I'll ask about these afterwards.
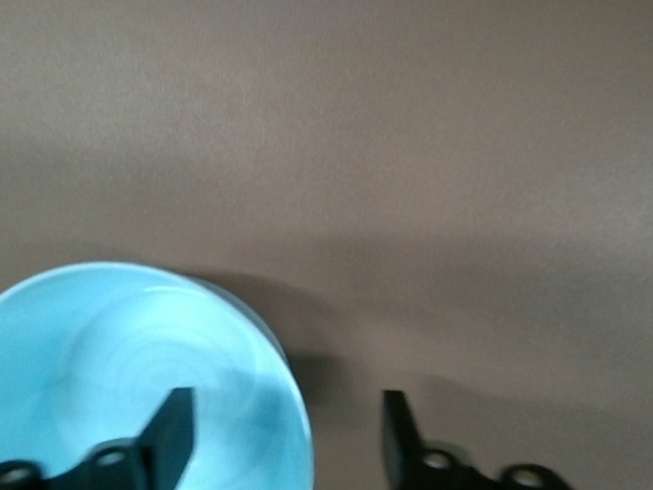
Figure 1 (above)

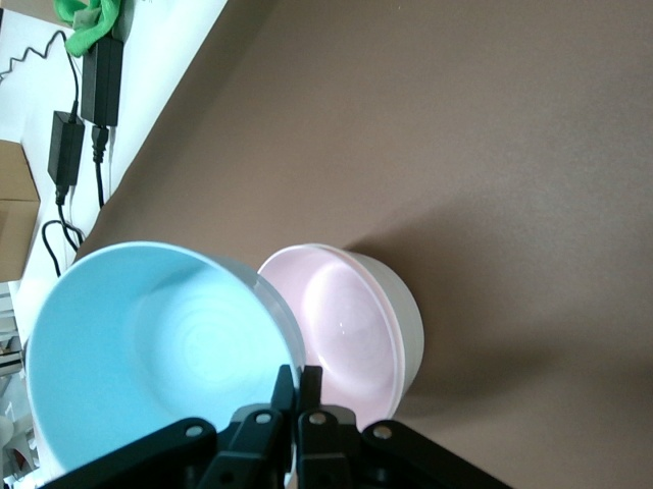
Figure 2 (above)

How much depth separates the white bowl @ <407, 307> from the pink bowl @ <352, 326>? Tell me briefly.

About 47 millimetres further away.

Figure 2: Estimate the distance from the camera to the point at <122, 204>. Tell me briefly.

Depth: 529 millimetres.

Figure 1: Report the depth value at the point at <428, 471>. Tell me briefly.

Its depth is about 109 millimetres.

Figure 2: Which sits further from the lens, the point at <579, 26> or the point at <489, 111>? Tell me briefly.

The point at <489, 111>, I'd say.

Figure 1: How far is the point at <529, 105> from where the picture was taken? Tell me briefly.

About 169 millimetres.

